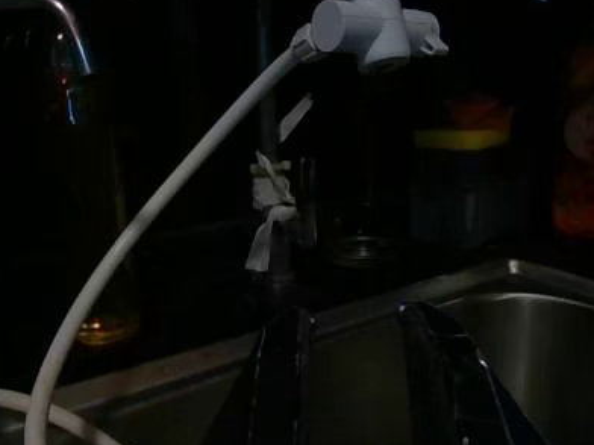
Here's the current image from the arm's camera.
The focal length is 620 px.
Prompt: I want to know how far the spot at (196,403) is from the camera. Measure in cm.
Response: 45.0

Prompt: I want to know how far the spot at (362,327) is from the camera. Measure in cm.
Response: 52.7

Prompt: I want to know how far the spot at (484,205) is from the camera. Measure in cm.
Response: 63.2

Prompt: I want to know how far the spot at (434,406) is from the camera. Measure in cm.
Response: 8.5

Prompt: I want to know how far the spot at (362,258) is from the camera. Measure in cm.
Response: 58.9

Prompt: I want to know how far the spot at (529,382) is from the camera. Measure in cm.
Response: 59.0

